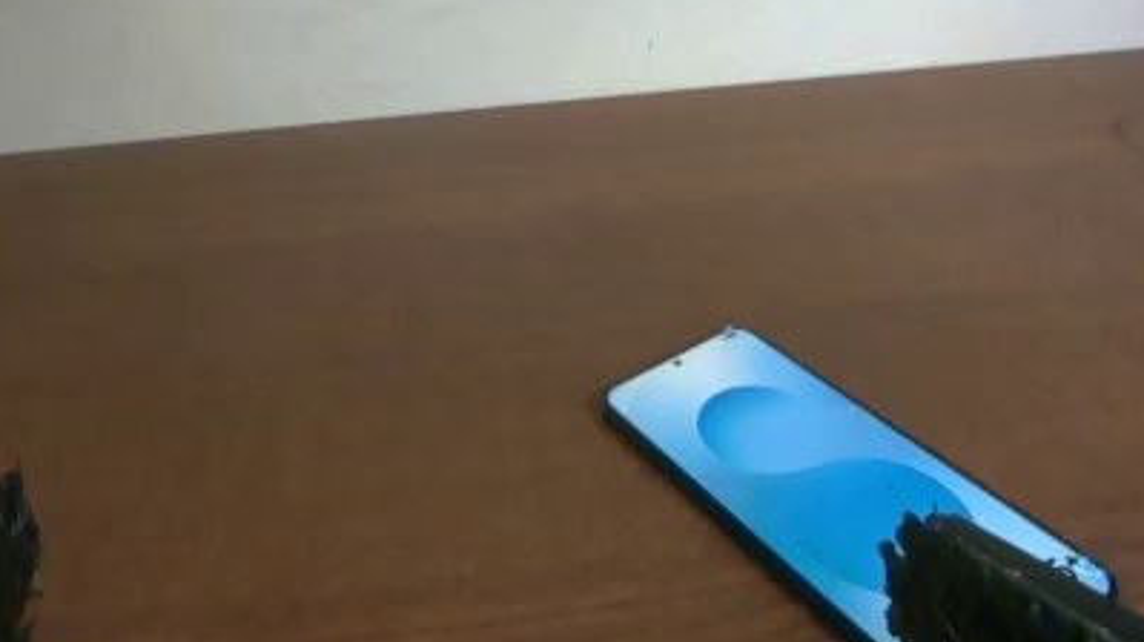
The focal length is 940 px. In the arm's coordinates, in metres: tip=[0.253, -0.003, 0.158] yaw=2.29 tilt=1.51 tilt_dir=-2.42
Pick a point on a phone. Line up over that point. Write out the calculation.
Phone: pixel (787, 457)
Where the gripper would land: below the image
Gap right in the image ~ 0.093 m
Gap up in the image ~ 0.176 m
Image right, in the arm's axes = (cos(yaw), sin(yaw)) = (cos(2.29), sin(2.29)) = (-0.659, 0.752)
Image up, in the arm's axes = (-sin(yaw), cos(yaw)) = (-0.752, -0.659)
Move = gap right * image right + gap up * image up = 0.093 * (-0.659, 0.752) + 0.176 * (-0.752, -0.659) = (-0.194, -0.046) m
Target = tip + move = (0.253, -0.003) + (-0.194, -0.046) = (0.059, -0.049) m
Length of the move = sqrt((-0.194)**2 + (-0.046)**2) = 0.199 m
Already lined up (within 0.02 m)? 0.199 >= 0.02, so no
